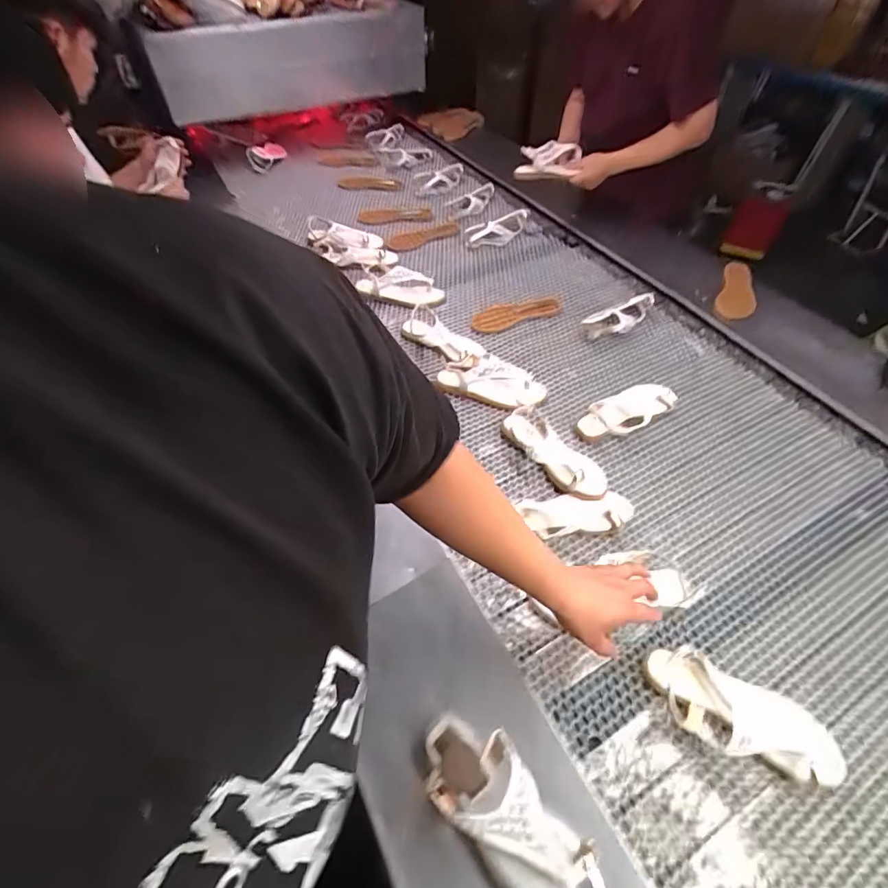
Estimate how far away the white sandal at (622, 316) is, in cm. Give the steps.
Edges: (582, 331), (654, 301)
Actual span: about 18.6 cm
Apparent span = sqrt((654 - 582)^2 + (331 - 301)^2) = 78 px
Focal length: about 440 px
Depth = focal length * actual span / apparent span = 440 * 18.6 / 78 = 104.9 cm
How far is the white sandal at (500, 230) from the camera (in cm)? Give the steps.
Edges: (465, 242), (527, 220)
Actual span: about 20.4 cm
Apparent span = sqrt((527 - 465)^2 + (242 - 220)^2) = 66 px
Depth = focal length * actual span / apparent span = 440 * 20.4 / 66 = 136.0 cm
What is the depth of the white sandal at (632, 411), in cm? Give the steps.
Edges: (576, 433), (674, 391)
Actual span: about 21.4 cm
Apparent span = sqrt((674 - 576)^2 + (433 - 391)^2) = 107 px
Depth = focal length * actual span / apparent span = 440 * 21.4 / 107 = 88.0 cm
